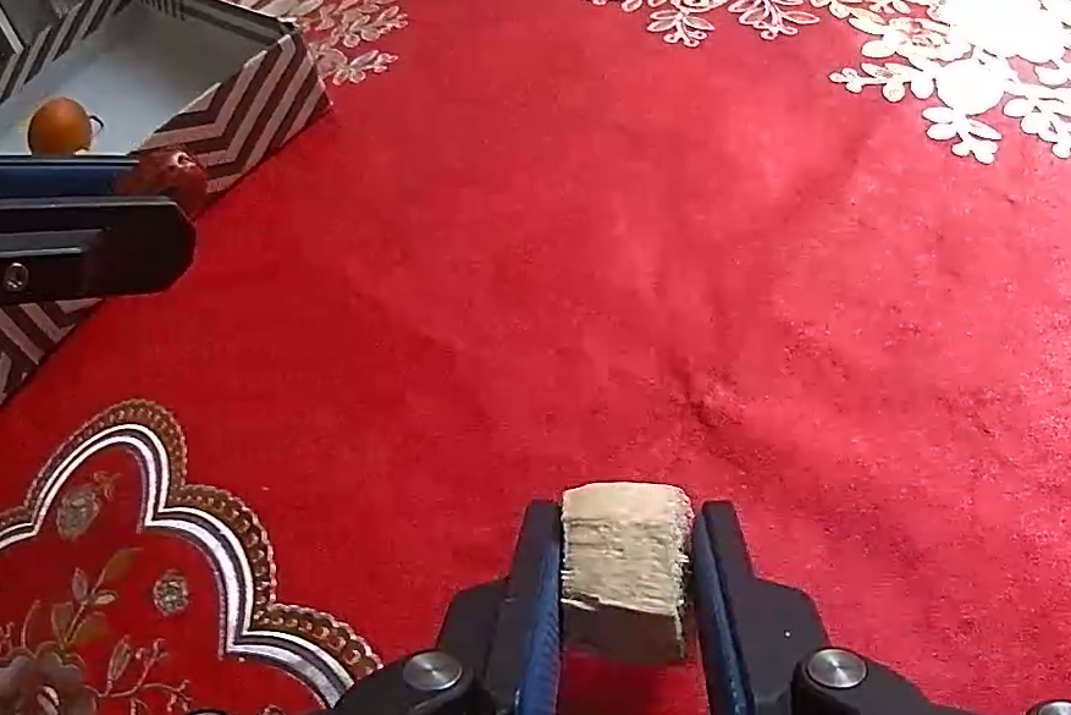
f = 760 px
the beige chunk grip opening: 0.7 in
the red patterned cloth at <693, 187> → the beige chunk at <624, 534> length: 4.9 in
camera depth of the beige chunk: 4.2 in
